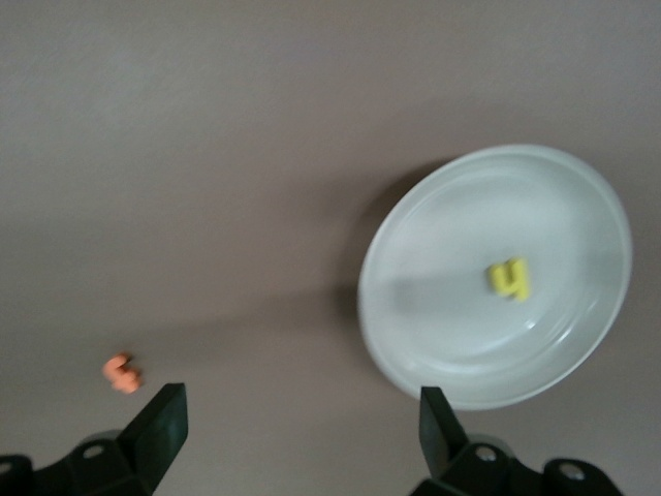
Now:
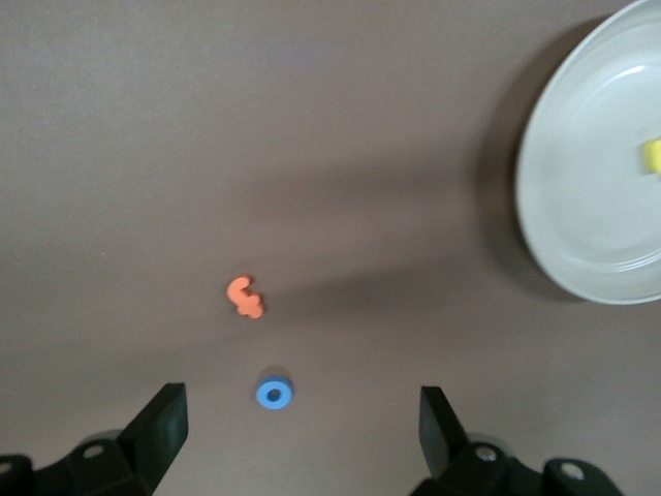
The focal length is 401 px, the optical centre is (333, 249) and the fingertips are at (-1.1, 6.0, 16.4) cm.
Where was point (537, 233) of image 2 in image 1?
[375, 332]
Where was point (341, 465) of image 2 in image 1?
out of view
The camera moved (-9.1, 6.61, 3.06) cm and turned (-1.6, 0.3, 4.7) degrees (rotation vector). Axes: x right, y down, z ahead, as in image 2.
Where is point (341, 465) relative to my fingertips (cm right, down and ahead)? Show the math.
Same point in image 1: out of view, so can't triangulate
Depth ≈ 33.1 cm
Right of the camera ≈ 0.7 cm
Down from the camera ≈ 18.0 cm
From the fingertips = (right, down, depth) − fingertips = (0.7, 18.0, 33.1) − (-1.1, 6.0, 16.4) = (1.8, 12.0, 16.7) cm
Between the fingers? no
